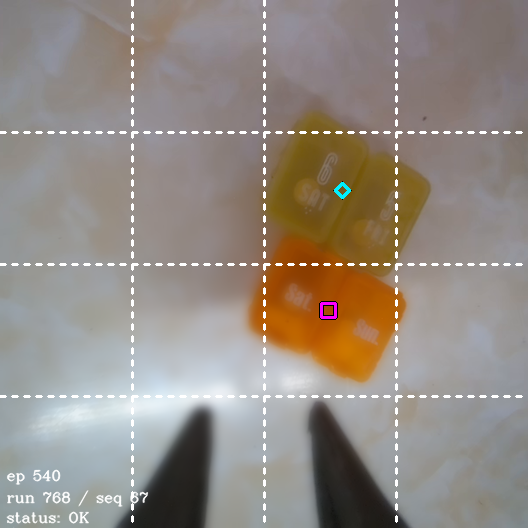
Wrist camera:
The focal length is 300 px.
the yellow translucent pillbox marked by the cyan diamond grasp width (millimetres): 31
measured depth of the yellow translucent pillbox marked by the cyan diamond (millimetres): 120
